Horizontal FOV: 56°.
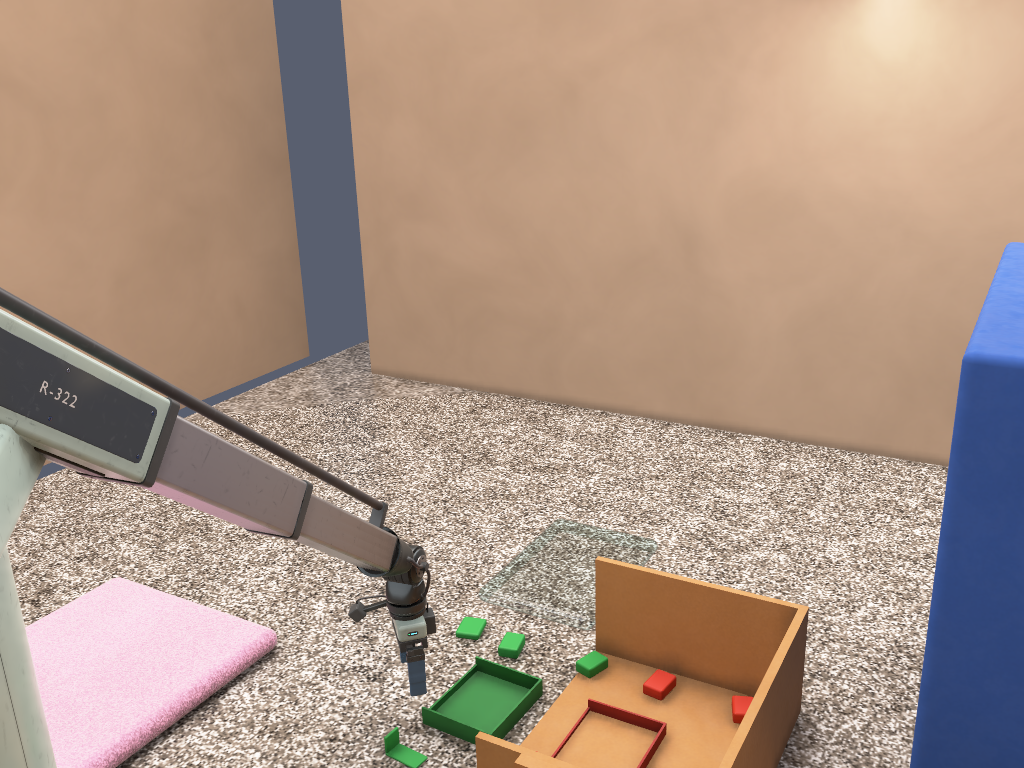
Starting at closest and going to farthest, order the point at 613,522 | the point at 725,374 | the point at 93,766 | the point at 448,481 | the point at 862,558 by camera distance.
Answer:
the point at 93,766, the point at 862,558, the point at 613,522, the point at 448,481, the point at 725,374

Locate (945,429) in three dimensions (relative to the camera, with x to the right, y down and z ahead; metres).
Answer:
(1.226, 0.129, 2.710)

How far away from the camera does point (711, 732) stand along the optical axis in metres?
1.69

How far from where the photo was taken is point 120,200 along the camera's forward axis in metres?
3.06

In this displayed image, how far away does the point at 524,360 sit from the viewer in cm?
334.2

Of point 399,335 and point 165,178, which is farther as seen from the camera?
point 399,335

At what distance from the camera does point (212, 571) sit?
2.30 meters

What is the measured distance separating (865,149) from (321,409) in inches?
75.92

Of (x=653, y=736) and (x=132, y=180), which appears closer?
(x=653, y=736)

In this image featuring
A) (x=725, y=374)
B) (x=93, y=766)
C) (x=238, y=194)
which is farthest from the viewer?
(x=238, y=194)

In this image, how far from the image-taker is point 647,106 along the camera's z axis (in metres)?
2.85

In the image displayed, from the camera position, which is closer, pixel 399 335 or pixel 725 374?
pixel 725 374

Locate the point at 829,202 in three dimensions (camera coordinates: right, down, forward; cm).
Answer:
(88.8, -50.8, 268.1)

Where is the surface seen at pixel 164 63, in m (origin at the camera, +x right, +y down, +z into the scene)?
(-1.137, -1.048, 3.134)

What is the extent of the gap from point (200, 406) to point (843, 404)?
85.87 inches

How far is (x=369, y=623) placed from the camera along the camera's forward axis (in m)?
2.07

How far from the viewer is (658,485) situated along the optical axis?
267.9cm

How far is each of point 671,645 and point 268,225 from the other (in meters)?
2.46

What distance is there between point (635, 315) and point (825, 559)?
1.09 meters

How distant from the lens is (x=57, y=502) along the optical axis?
8.836 feet

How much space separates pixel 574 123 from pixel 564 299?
22.41 inches

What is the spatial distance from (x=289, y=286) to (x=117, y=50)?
3.610 feet

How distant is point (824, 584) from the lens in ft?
7.09
